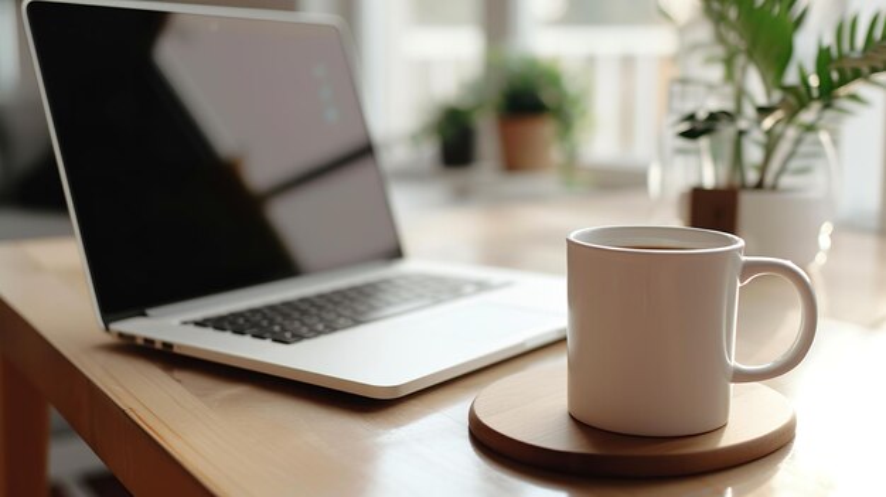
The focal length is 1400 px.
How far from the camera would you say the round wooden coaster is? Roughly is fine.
67 cm
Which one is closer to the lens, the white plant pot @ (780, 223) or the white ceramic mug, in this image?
The white ceramic mug
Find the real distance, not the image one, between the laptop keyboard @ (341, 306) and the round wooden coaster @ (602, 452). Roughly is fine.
29 cm
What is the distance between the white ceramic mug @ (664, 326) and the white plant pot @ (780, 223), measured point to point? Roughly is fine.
39 cm
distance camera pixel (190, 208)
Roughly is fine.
94 cm
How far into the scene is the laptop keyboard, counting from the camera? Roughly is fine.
91 cm
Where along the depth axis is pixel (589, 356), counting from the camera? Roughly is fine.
70 cm
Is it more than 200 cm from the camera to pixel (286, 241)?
No
